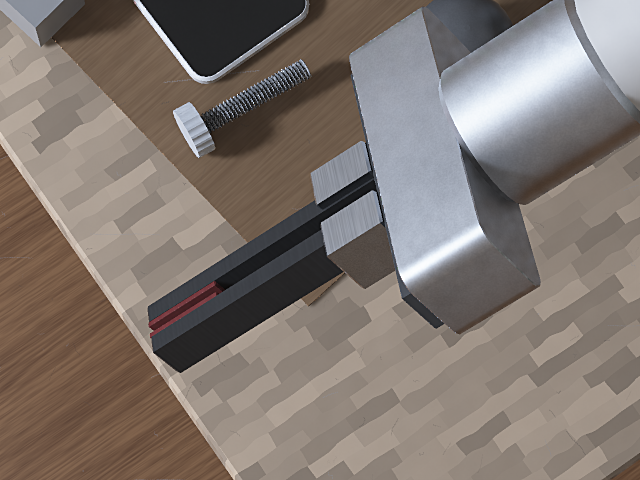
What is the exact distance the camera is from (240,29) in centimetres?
137.8

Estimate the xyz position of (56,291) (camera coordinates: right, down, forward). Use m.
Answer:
(-0.227, 0.044, 2.191)

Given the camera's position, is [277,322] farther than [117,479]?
No

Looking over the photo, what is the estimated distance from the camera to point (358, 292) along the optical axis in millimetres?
1357

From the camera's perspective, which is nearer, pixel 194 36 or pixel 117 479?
pixel 194 36

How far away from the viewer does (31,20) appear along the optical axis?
53.12 inches

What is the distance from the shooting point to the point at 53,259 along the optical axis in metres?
2.197

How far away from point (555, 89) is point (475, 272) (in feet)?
0.247

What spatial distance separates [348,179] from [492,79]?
0.081 metres

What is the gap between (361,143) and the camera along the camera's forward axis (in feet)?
3.352

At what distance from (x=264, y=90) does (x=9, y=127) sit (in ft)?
0.459

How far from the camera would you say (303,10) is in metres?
1.381

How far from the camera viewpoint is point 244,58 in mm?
1376

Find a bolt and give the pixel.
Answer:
[234, 107]

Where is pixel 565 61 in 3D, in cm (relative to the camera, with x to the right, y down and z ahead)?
(9.2, -6.7, 95.4)

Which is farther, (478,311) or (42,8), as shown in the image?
(42,8)

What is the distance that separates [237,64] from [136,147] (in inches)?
2.78

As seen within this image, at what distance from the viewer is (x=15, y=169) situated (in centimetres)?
221.5
